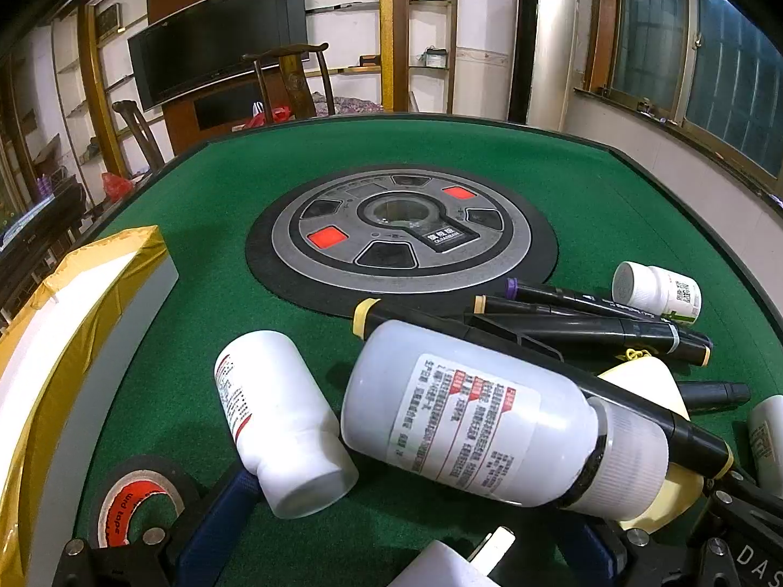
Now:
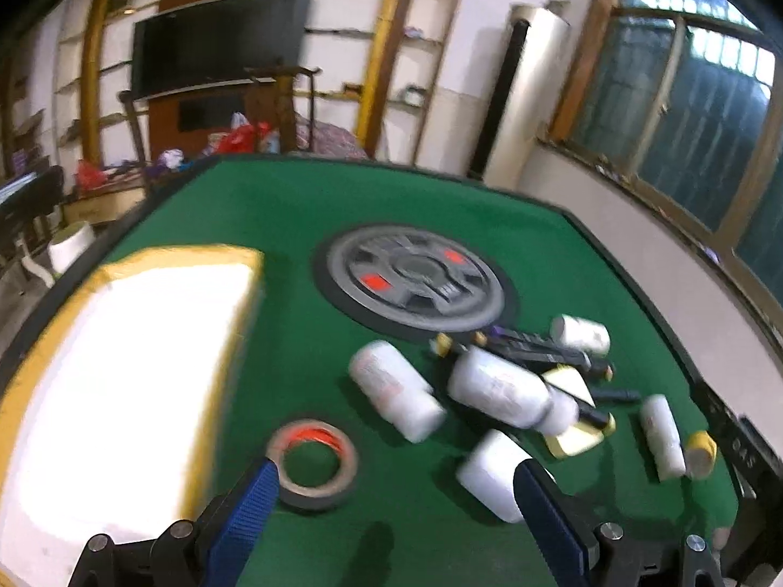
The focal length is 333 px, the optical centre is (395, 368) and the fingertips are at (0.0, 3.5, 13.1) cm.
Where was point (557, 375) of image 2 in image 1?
[626, 368]
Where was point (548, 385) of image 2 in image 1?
[600, 395]
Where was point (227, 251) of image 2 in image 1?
[128, 236]
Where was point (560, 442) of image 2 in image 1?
[623, 523]
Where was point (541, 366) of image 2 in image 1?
[595, 350]
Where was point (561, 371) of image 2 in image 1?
[631, 361]
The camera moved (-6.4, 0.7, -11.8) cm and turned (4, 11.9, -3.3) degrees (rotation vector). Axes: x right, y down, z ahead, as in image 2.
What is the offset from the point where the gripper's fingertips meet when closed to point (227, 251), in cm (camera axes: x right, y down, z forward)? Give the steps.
Match in image 1: (128, 236)
Lens distortion: too large to triangulate
Depth: about 23.8 cm
Right of the camera: about -14.0 cm
Down from the camera: about -9.7 cm
From the fingertips = (right, down, depth) - fingertips = (-14.0, -9.7, 23.8) - (0.0, 3.5, 13.1) = (-14.0, -13.2, 10.7) cm
If I closed now, would that point be between the fingertips? no
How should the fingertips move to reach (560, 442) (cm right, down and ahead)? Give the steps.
Match in image 1: (623, 523)
Lens distortion: too large to triangulate
Depth: about 21.0 cm
Right of the camera: about 11.6 cm
Down from the camera: about 5.2 cm
From the fingertips = (right, down, depth) - fingertips = (11.6, 5.2, 21.0) - (0.0, 3.5, 13.1) = (11.6, 1.7, 7.9) cm
If I closed now, would that point be between the fingertips? no
